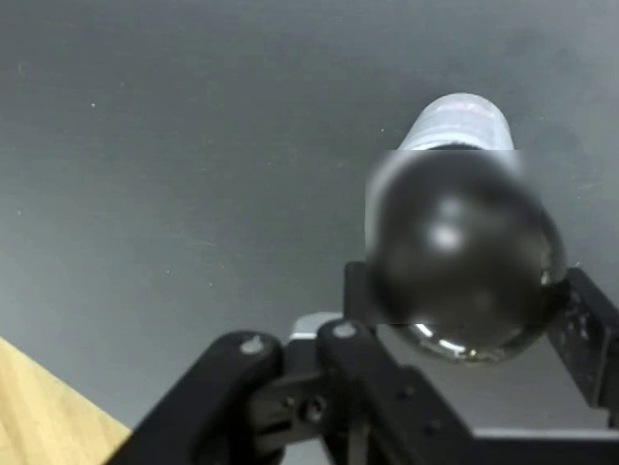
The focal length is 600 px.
pixel [152, 455] depth value (mm): 89
pixel [546, 108] vs the white bottle at [460, 119] farther: pixel [546, 108]
camera distance pixel [93, 283] minus pixel [368, 38] (mm): 101
farther of pixel [407, 200] and pixel [363, 440]: pixel [407, 200]
estimated 3D distance, pixel [152, 455] to the white bottle at [460, 119] (mm): 200
pixel [368, 38] distance from pixel [407, 200] (mm): 178
estimated depth of pixel [33, 61] (mm): 367
Euclidean distance pixel [93, 283] to pixel [33, 61] (mm): 145
